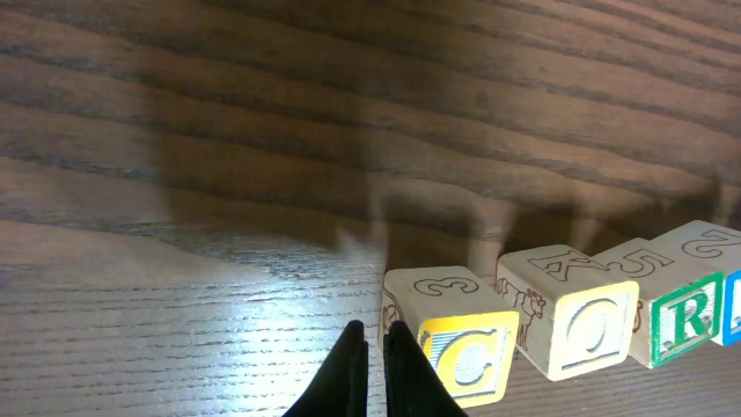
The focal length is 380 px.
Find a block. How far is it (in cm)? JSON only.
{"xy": [461, 322], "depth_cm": 9.7}
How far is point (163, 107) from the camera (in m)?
0.092
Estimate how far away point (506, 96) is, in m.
0.116
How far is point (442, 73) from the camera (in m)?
0.109
